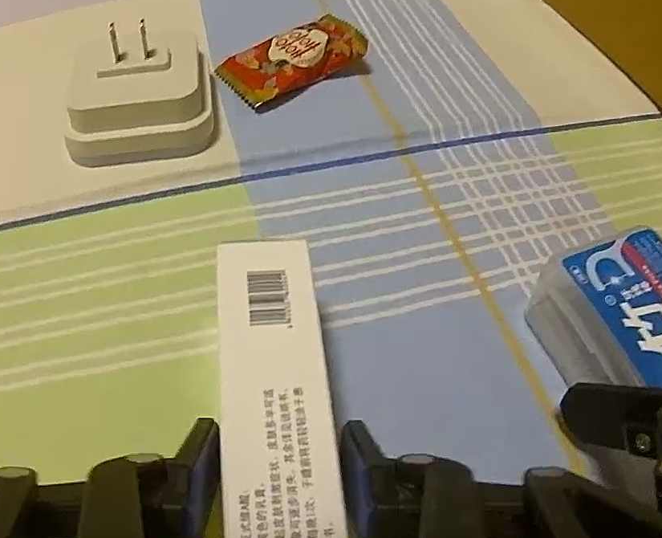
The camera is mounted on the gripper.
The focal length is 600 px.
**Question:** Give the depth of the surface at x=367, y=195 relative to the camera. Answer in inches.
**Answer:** The camera is 9 inches from the surface at x=367, y=195.

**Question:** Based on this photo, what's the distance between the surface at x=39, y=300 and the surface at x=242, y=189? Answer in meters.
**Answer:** About 0.09 meters.

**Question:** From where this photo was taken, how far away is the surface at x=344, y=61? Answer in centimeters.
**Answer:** Close to 27 centimeters.

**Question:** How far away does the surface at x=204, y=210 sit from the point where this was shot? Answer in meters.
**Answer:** It's 0.22 meters away.

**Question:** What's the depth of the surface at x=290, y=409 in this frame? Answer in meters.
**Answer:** Maybe 0.13 meters.

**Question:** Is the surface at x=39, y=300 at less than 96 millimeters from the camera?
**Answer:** no

